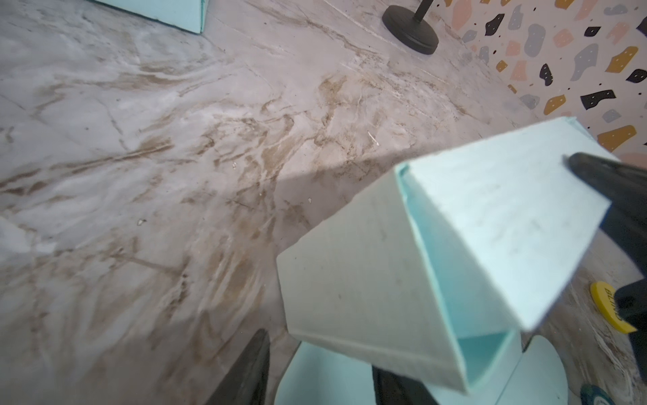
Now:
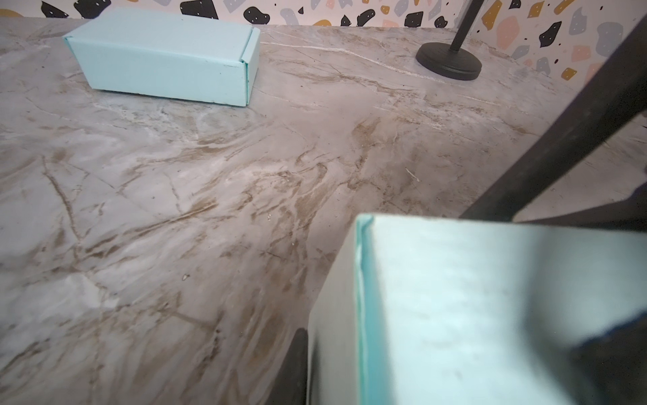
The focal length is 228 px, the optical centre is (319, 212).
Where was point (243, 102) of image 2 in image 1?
[196, 28]
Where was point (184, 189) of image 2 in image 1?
[128, 123]
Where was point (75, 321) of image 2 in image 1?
[1, 267]
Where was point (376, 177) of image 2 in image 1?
[341, 136]
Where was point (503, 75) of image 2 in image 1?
[454, 55]
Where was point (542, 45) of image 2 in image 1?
[486, 33]
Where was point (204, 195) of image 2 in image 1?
[155, 133]
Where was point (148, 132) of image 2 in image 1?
[65, 41]
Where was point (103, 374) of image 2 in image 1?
[49, 321]
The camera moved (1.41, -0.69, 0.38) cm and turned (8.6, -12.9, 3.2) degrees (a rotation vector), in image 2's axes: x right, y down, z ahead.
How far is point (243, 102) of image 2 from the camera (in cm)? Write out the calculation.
In image 1: (196, 28)
Lens distortion: small, but non-square pixels can throw off triangulation
Depth by eye ≈ 24.4 cm
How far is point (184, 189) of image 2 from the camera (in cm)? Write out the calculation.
In image 1: (128, 123)
Lens distortion: small
With the camera's turn undone = (128, 123) rotated by (-8.6, 12.9, -3.2) degrees = (205, 177)
Disparity in x = 205 − 184 = 21 px
Pixels from centre = 205 − 319 = -114 px
Depth = (focal length × move right − pixels from centre × move ahead) ÷ disparity = (228 × 1.41 − (-114) × 0.38) ÷ 21 = (321.48 − (-43.32)) ÷ 21 = 364.8 ÷ 21 = 17.4 cm
